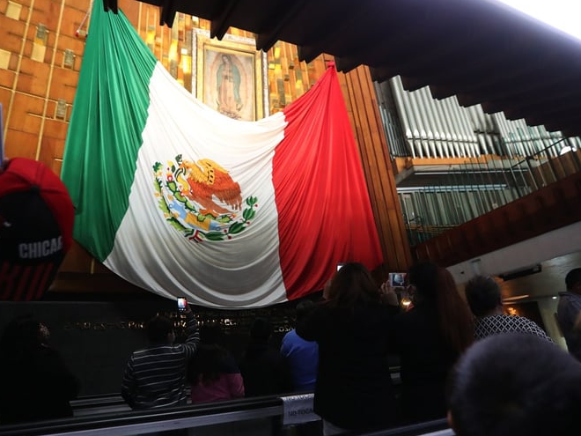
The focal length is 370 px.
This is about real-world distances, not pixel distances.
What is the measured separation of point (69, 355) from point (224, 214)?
1907mm

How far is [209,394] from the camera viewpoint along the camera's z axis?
81.7 inches

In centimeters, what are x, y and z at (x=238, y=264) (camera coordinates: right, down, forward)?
(-54, 49, 377)

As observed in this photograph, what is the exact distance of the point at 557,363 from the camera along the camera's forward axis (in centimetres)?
46

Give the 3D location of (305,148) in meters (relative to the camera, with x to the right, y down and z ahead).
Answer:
(0.19, -0.84, 4.49)

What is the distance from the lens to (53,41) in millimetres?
3961

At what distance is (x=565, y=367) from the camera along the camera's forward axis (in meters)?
0.46

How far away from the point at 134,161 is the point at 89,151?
0.37 meters

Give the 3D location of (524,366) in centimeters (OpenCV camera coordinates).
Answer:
(29, 19, 46)

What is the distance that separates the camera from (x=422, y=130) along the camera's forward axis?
26.7 ft

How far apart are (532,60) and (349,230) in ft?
9.41

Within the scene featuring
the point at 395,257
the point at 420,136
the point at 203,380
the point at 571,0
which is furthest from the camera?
the point at 420,136

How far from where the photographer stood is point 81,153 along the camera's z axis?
3266mm

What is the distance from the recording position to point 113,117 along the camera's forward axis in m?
3.44

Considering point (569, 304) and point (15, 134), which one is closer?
point (569, 304)

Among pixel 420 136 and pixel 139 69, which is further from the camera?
pixel 420 136

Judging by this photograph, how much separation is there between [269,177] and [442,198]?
359 cm

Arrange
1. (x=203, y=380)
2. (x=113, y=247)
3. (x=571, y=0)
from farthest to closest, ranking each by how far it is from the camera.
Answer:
(x=113, y=247)
(x=203, y=380)
(x=571, y=0)

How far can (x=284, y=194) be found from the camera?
420cm

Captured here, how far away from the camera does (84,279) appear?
11.2 feet

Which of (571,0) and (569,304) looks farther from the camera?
(569,304)

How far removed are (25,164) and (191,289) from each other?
9.17ft

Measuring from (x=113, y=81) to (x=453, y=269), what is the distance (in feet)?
15.4
